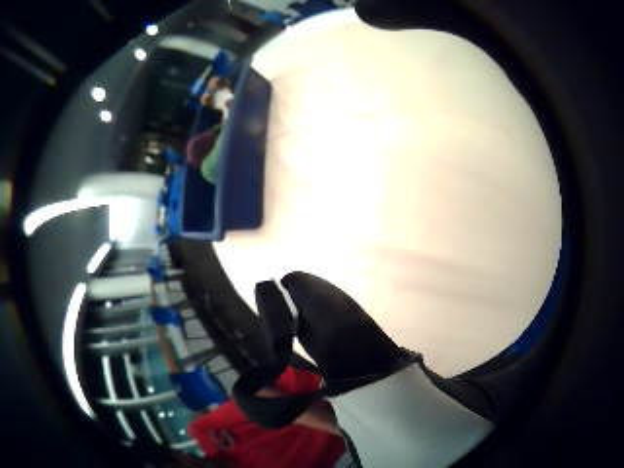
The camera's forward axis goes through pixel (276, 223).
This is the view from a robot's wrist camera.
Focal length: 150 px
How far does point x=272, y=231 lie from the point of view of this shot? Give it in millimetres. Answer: 267 mm
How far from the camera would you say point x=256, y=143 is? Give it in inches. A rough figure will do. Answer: 10 in
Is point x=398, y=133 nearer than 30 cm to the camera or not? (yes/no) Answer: yes
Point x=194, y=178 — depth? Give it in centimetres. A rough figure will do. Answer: 37 cm
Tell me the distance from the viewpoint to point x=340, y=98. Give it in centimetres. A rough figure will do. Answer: 17 cm
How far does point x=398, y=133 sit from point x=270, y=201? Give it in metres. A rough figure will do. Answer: 0.22 m
